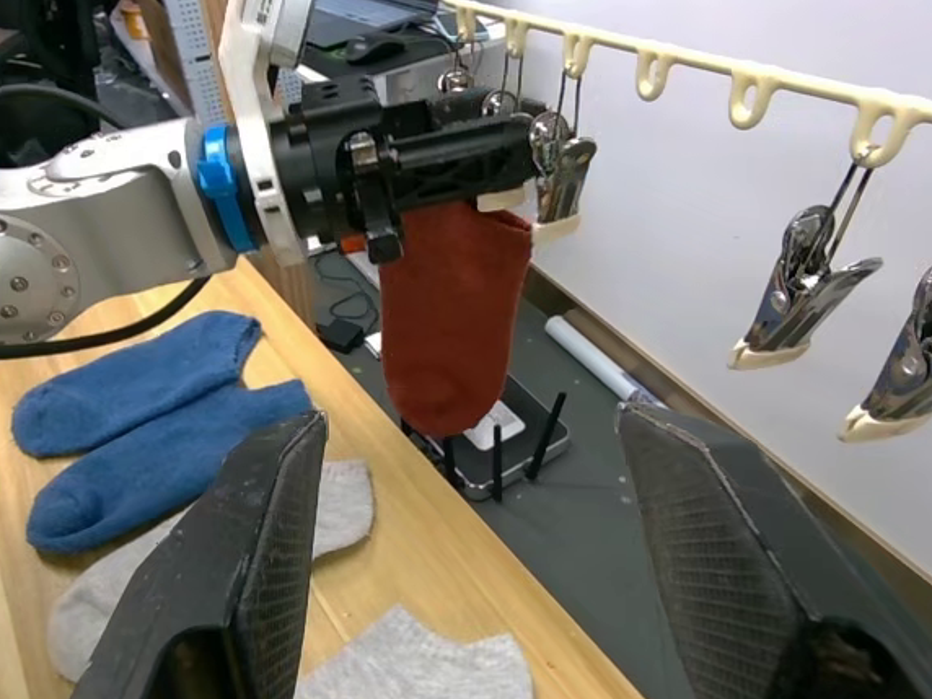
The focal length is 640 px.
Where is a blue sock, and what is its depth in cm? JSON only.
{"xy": [142, 382], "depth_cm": 50.2}
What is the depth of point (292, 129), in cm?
24.8
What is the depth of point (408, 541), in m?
0.414
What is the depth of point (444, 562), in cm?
40.3
